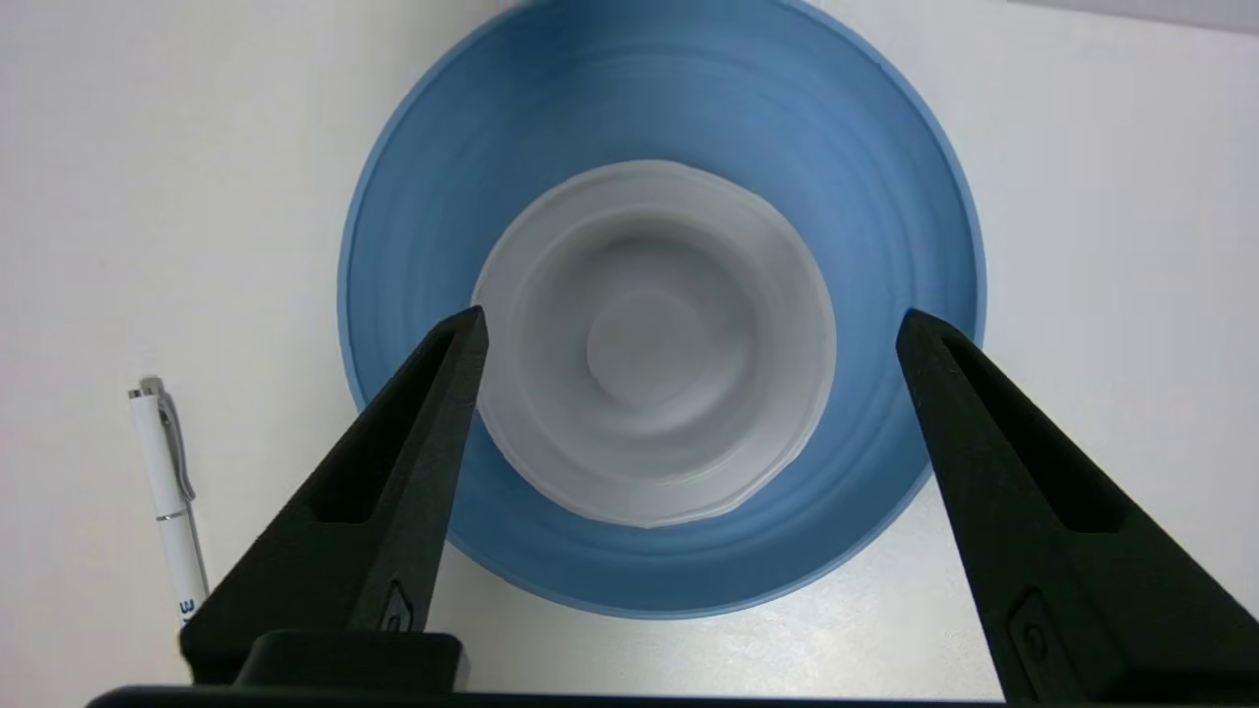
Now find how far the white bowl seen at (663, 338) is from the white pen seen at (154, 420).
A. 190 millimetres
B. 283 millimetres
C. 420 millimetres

A

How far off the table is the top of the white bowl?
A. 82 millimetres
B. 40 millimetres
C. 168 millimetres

B

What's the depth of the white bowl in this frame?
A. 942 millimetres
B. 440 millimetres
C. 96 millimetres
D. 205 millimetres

D

